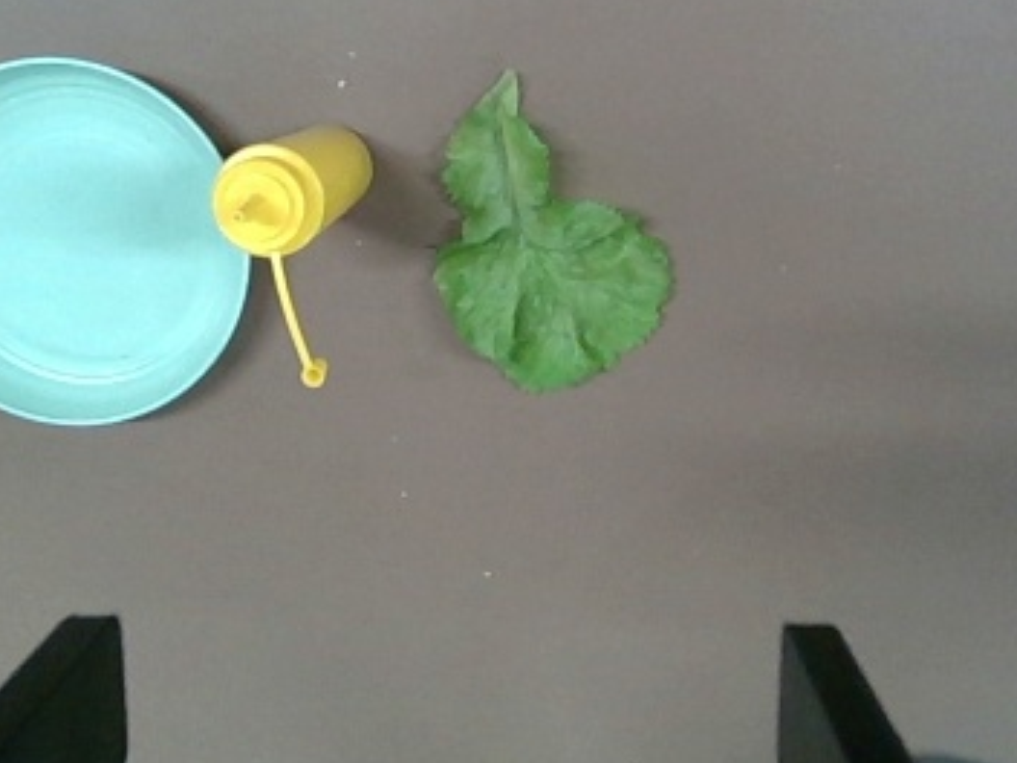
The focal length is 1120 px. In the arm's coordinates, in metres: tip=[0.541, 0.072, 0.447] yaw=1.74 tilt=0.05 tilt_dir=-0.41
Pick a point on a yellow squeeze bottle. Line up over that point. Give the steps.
Yellow squeeze bottle: pixel (281, 192)
Spot straight below the gripper: (529, 226)
Error right in the image ~ -0.097 m
Error up in the image ~ 0.035 m
Image right, in the arm's axes = (cos(yaw), sin(yaw)) = (cos(1.74), sin(1.74)) = (-0.168, 0.986)
Image up, in the arm's axes = (-sin(yaw), cos(yaw)) = (-0.986, -0.168)
Move = error right * image right + error up * image up = -0.097 * (-0.168, 0.986) + 0.035 * (-0.986, -0.168) = (-0.018, -0.102) m
New position = tip + move = (0.541, 0.072) + (-0.018, -0.102) = (0.523, -0.030) m
Length of the move = sqrt((-0.018)**2 + (-0.102)**2) = 0.104 m
Lined up to begin with (within 0.02 m)? 0.104 >= 0.02, so no
